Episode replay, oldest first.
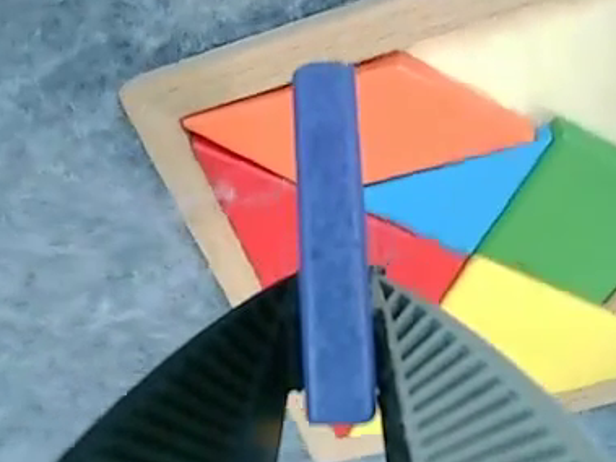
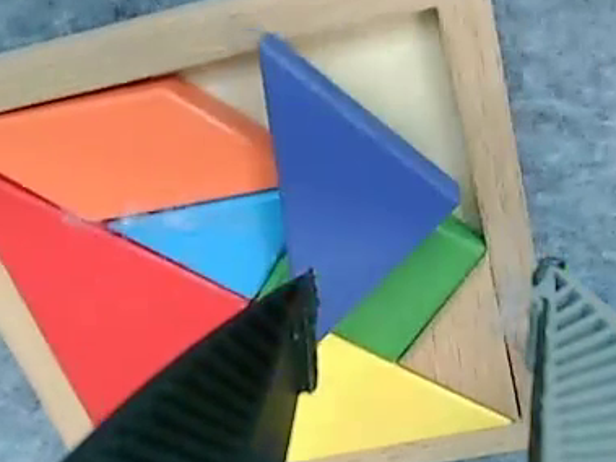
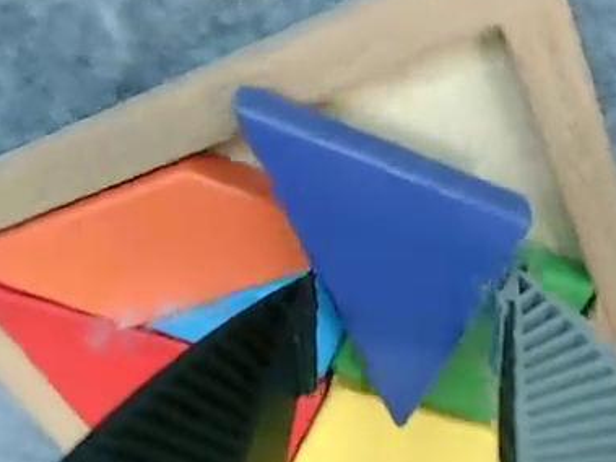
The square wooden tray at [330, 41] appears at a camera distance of 10.5 centimetres.
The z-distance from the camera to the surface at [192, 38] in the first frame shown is 15.5 centimetres.
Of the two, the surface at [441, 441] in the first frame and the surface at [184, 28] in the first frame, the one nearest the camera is the surface at [441, 441] in the first frame.
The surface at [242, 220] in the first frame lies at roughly 16.9 centimetres from the camera.
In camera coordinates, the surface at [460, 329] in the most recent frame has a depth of 12.0 centimetres.
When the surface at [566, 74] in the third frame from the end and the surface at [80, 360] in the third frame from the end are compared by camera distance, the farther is the surface at [80, 360] in the third frame from the end.
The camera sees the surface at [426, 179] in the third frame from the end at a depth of 16.0 centimetres.
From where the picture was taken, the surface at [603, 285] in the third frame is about 12.4 centimetres away.
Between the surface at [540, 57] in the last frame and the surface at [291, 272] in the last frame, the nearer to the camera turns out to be the surface at [540, 57] in the last frame.
